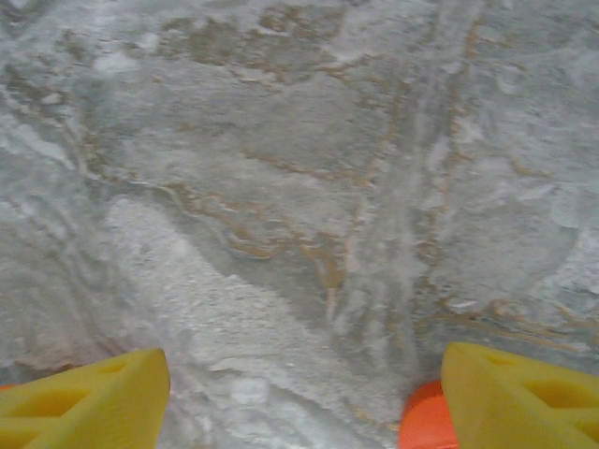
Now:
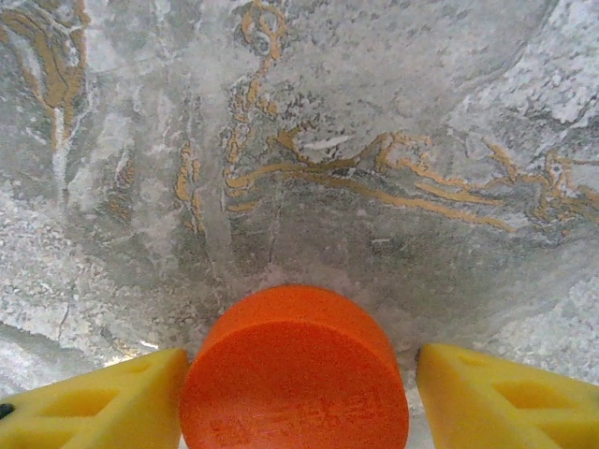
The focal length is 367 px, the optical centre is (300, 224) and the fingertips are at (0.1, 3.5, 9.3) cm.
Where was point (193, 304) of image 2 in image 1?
[395, 387]
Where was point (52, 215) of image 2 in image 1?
[324, 337]
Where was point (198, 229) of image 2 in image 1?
[398, 346]
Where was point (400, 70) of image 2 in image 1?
[499, 270]
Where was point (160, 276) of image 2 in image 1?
[378, 370]
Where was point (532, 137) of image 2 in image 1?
[580, 301]
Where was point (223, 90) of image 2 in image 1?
[410, 279]
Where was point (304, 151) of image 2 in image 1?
[453, 308]
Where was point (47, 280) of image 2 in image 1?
[317, 370]
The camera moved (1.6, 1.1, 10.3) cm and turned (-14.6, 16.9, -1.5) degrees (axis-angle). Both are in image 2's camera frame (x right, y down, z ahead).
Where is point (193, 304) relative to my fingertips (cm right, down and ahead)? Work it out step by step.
Match in image 1: (395, 387)
Lens distortion: small
Without the rotation = (395, 387) rotated by (14.6, -16.9, 1.5) degrees = (279, 282)
Parallax in x = 279 - 193 = 86 px
Pixels from centre = 279 - 300 = -21 px
Depth = (focal length * move right - pixels from centre * move ahead) / parallax = (367 * 1.6 - (-21) * 10.3) / 86 = (587.2 - (-216.3)) / 86 = 803.5 / 86 = 9.3 cm
Right of the camera = (x - centre x) * depth / focal length = (193 - 300) * 9.3 / 367 = -2.7 cm
Down from the camera = (y - centre y) * depth / focal length = (304 - 224) * 9.3 / 367 = 2.0 cm
Offset = (right, down, depth) - fingertips = (-2.7, 2.0, 9.3) - (0.1, 3.5, 9.3) = (-2.8, -1.5, 0.0) cm
Is that point where the fingertips would close? maybe
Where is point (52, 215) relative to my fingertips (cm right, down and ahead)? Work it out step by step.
Match in image 1: (324, 337)
Lens distortion: small
Without the rotation = (324, 337) rotated by (14.6, -16.9, 1.5) degrees = (213, 240)
Parallax in x = 213 - 52 = 161 px
Pixels from centre = 213 - 300 = -87 px
Depth = (focal length * move right - pixels from centre * move ahead) / parallax = (367 * 1.6 - (-87) * 10.3) / 161 = (587.2 - (-896.1)) / 161 = 1483.3 / 161 = 9.2 cm
Right of the camera = (x - centre x) * depth / focal length = (52 - 300) * 9.2 / 367 = -6.2 cm
Down from the camera = (y - centre y) * depth / focal length = (215 - 224) * 9.2 / 367 = -0.2 cm
Offset = (right, down, depth) - fingertips = (-6.2, -0.2, 9.2) - (0.1, 3.5, 9.3) = (-6.3, -3.7, -0.1) cm
Is that point where the fingertips would close? no
